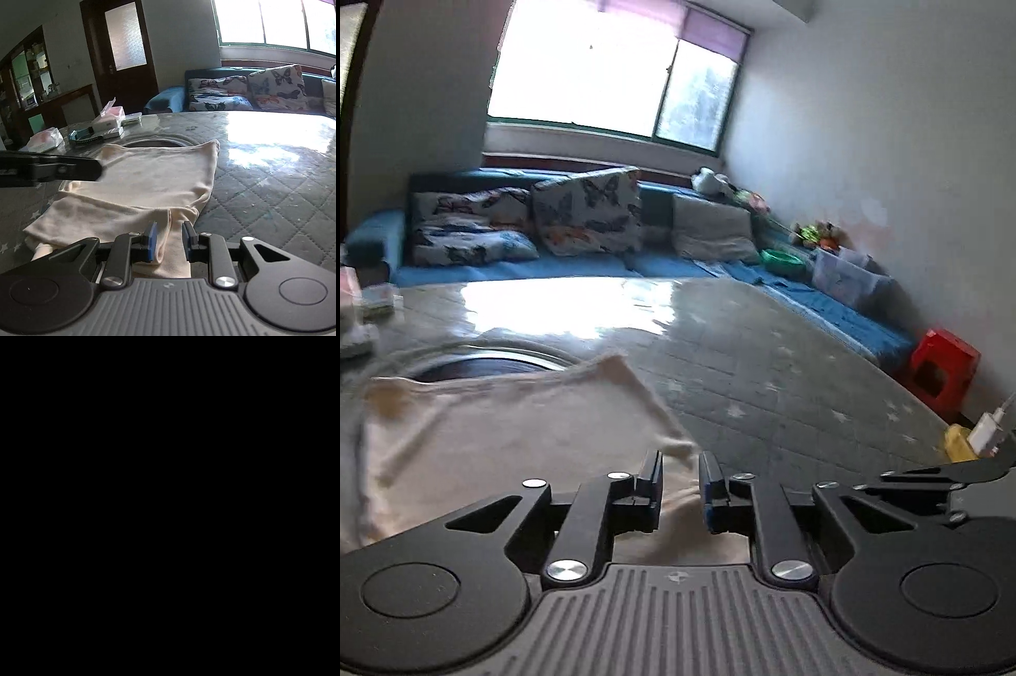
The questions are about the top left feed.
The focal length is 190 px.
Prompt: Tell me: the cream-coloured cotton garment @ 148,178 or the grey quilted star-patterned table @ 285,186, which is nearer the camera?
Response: The grey quilted star-patterned table

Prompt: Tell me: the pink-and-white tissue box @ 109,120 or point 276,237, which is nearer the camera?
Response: Point 276,237

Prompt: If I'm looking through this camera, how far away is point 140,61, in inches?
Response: About 93.1 in

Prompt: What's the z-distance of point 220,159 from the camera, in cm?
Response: About 36.2 cm

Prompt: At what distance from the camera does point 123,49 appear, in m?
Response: About 2.309 m

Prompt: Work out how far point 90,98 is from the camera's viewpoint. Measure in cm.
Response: About 243.6 cm

